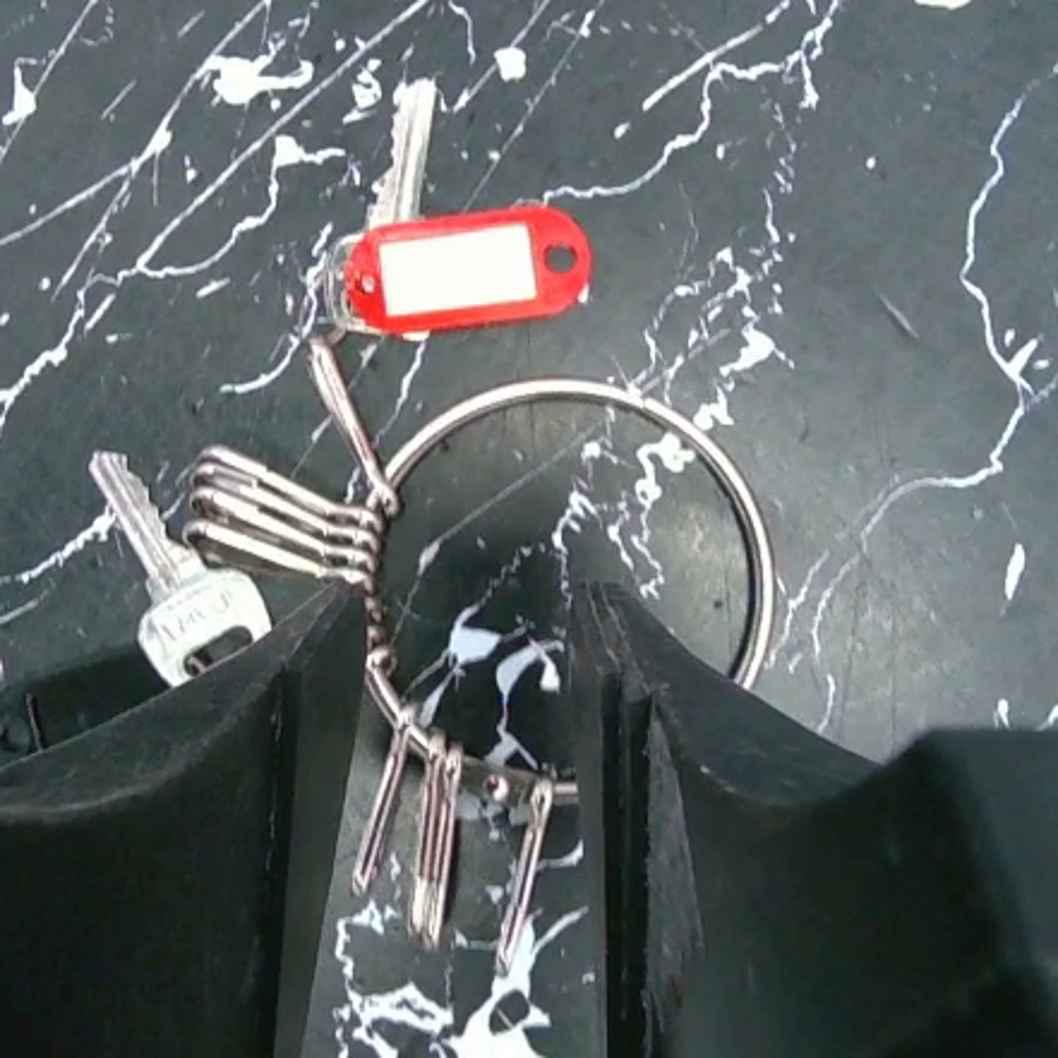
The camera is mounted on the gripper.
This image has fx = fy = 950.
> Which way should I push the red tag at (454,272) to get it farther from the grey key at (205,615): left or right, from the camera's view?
right
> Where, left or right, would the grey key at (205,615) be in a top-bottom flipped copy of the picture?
left
